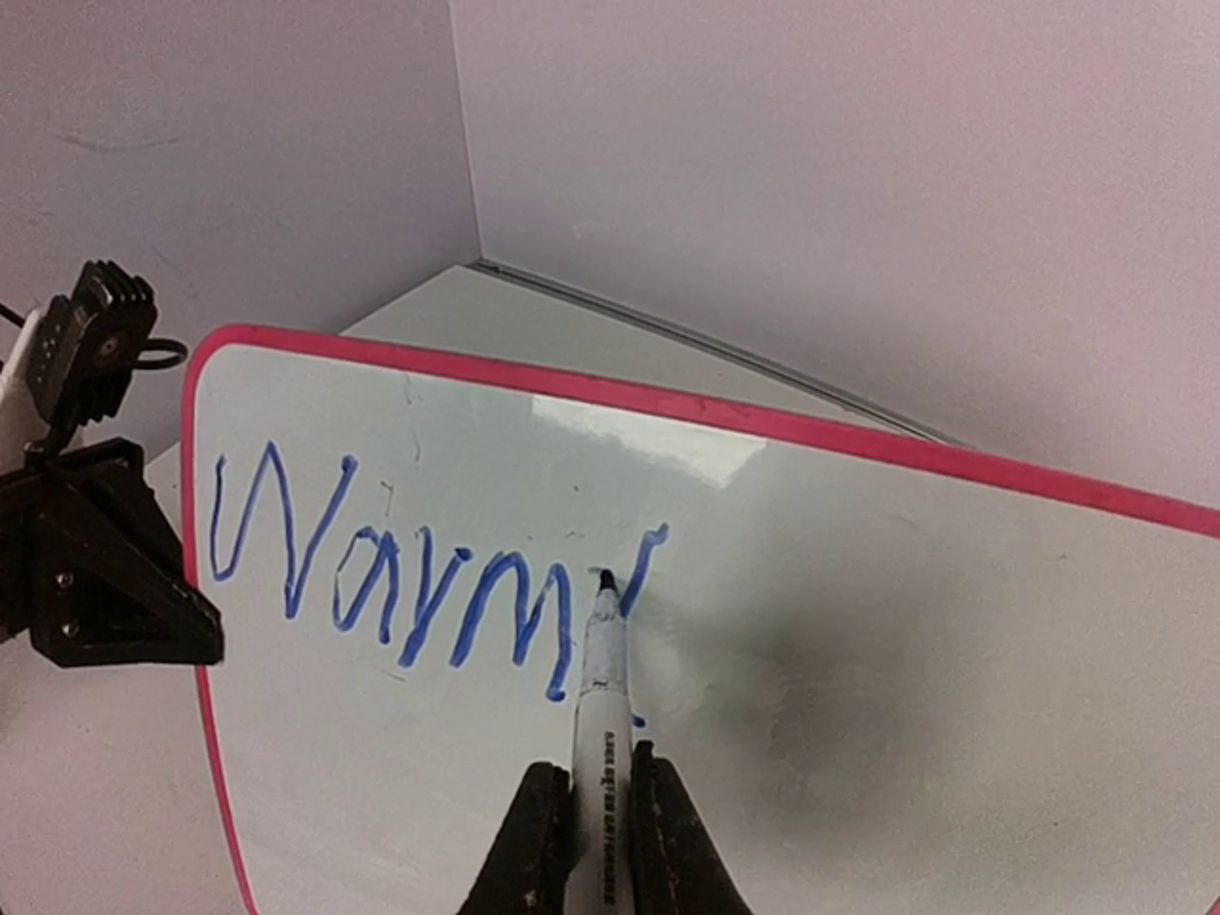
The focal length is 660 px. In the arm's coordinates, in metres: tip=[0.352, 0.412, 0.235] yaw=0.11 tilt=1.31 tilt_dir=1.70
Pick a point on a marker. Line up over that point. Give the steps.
Marker: pixel (601, 689)
Going straight down, the gripper lands at: (610, 785)
Gap right in the image ≈ -0.002 m
Gap up in the image ≈ 0.018 m
Image right, in the arm's axes = (cos(yaw), sin(yaw)) = (cos(0.11), sin(0.11)) = (0.994, 0.110)
Image up, in the arm's axes = (-sin(yaw), cos(yaw)) = (-0.110, 0.994)
Move = gap right * image right + gap up * image up = -0.002 * (0.994, 0.110) + 0.018 * (-0.110, 0.994) = (-0.004, 0.018) m
Goal = tip + move = (0.352, 0.412) + (-0.004, 0.018) = (0.348, 0.430) m
Distance to move = sqrt((-0.004)^2 + 0.018^2) = 0.018 m
Lined up to begin with (within 0.02 m)? 0.018 < 0.02, so yes
